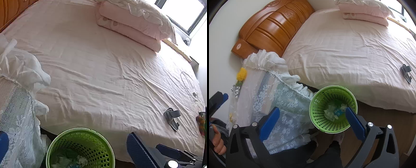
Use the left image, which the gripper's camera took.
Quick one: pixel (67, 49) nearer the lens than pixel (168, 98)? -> Yes
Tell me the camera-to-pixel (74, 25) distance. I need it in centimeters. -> 102.5
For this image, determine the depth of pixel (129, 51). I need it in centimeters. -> 112.7
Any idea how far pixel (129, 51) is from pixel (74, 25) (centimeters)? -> 46.7
